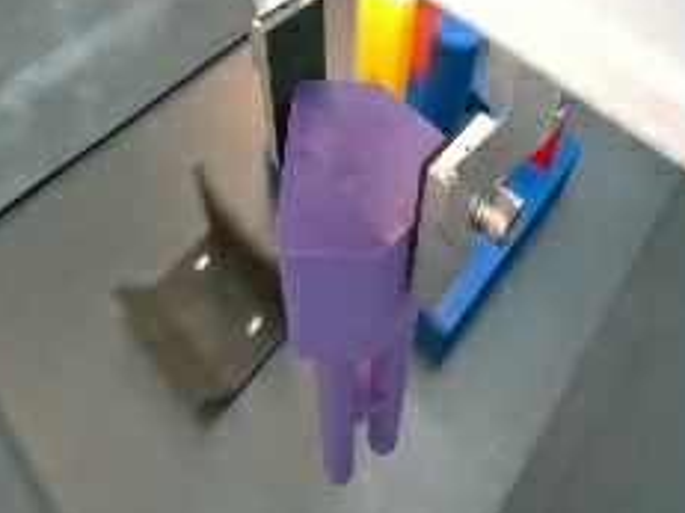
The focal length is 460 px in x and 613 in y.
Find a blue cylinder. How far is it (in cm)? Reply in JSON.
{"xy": [455, 45], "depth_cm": 36.9}
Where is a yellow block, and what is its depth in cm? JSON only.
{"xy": [384, 16], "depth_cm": 41.3}
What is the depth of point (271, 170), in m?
0.484
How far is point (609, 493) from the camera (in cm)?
31.2
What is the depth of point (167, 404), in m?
0.397
